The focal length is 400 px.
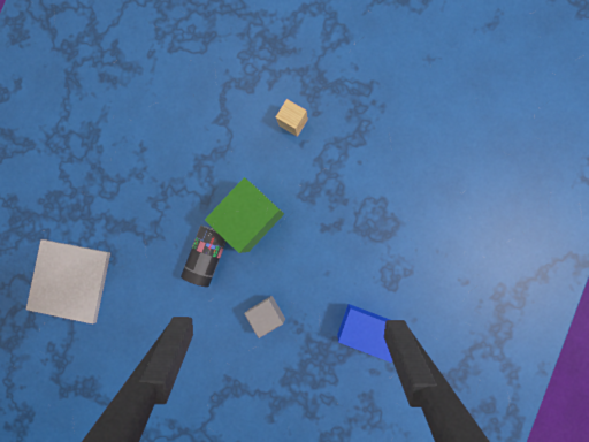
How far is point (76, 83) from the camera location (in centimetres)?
48.3

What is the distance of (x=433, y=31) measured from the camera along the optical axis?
455 millimetres

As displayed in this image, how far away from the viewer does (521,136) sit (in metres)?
0.44

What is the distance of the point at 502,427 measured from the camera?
42.5 cm

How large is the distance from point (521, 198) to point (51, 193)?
21.32 inches

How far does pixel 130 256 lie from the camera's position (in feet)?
1.53

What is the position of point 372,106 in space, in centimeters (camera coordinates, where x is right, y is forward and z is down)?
(8.9, 45.5, -13.1)

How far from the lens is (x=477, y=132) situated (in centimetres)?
44.5

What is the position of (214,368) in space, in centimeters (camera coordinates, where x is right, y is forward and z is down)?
(-9.0, 45.1, 16.7)

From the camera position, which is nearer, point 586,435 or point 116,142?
point 116,142

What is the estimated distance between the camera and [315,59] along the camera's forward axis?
46.3cm

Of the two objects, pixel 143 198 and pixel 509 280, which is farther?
pixel 143 198

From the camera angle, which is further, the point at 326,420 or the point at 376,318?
the point at 326,420

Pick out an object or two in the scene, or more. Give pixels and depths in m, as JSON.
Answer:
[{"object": "battery", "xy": [204, 257], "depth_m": 0.426}, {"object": "block", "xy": [244, 216], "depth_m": 0.402}, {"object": "cube", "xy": [265, 317], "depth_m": 0.420}, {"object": "tile", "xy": [68, 281], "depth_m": 0.462}]

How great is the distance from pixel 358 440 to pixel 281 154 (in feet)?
1.07

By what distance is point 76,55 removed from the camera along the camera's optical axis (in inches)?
19.08

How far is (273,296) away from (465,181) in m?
0.25

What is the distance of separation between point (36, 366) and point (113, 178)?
0.776 feet
